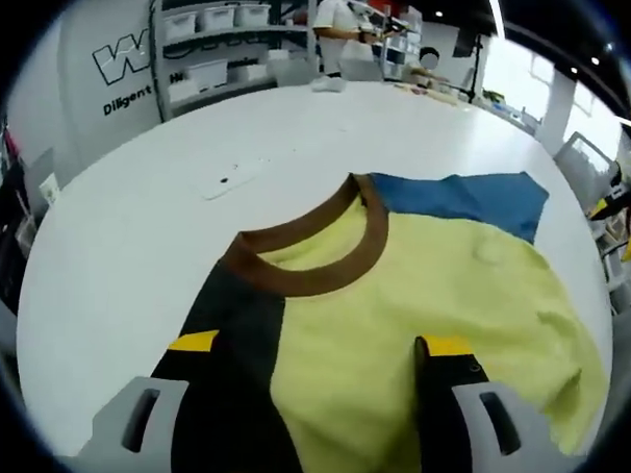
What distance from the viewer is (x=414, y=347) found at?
0.106 meters

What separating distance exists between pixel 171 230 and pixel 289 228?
123 mm

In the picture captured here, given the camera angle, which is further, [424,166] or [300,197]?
[424,166]

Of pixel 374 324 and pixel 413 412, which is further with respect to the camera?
pixel 374 324

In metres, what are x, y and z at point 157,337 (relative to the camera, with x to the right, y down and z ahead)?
(-0.110, 0.068, 0.112)

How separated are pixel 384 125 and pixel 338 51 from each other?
1075 millimetres

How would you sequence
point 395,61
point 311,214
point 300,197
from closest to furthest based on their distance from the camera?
point 311,214 < point 300,197 < point 395,61

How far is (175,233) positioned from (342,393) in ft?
0.623

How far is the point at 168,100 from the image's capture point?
118.6 cm

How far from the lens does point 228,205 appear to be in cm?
20.7

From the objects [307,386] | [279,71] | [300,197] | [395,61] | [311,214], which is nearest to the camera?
[307,386]

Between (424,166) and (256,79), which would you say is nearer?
(424,166)

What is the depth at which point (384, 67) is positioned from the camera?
262.4cm

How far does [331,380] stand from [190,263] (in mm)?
136

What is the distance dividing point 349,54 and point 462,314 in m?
1.490

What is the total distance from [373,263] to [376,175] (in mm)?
114

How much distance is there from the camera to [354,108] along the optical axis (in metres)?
0.490

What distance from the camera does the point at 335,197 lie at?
0.191 m

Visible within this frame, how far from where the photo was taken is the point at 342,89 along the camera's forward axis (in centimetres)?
69.9

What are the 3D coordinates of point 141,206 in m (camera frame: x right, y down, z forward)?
(-0.221, -0.038, 0.214)

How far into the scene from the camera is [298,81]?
1684 millimetres

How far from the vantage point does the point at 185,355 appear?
76mm

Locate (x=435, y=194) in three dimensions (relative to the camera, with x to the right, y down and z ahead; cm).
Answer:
(13.3, -4.8, 21.7)
